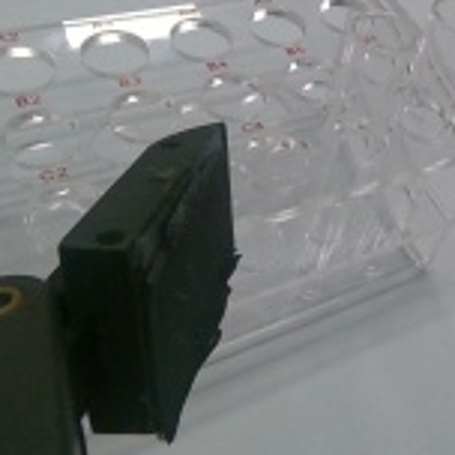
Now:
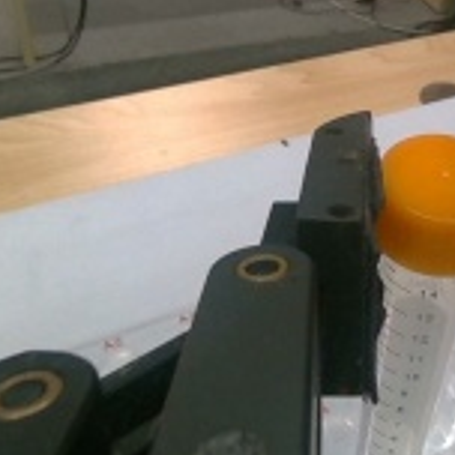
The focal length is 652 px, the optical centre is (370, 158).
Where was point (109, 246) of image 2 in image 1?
[30, 9]
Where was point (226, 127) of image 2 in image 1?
out of view
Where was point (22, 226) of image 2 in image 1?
out of view
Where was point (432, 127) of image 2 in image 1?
out of view
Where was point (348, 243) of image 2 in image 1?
on the gripper
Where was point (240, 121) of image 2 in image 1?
out of view
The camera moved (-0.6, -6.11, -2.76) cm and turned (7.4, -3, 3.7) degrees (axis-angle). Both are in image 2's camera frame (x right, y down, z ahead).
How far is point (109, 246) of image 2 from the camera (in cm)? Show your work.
Same point in image 1: (30, 9)
Lens distortion: small
Without the rotation = (30, 9) rotated by (-7.4, 3, -3.7) degrees = (72, 118)
Shift in y = 118 - 246 = -128 px
Pixels from centre = 118 - 158 = -40 px
Depth = (focal length × move down - pixels from centre × move ahead) / shift = (652 × (-6.11) - (-40) × (-2.76)) / (-128) = (-3983.72 - 110.4) / (-128) = -4094.12 / (-128) = 32.0 cm
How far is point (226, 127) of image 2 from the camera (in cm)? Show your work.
Same point in image 1: out of view, so can't triangulate
Depth ≈ 42.9 cm
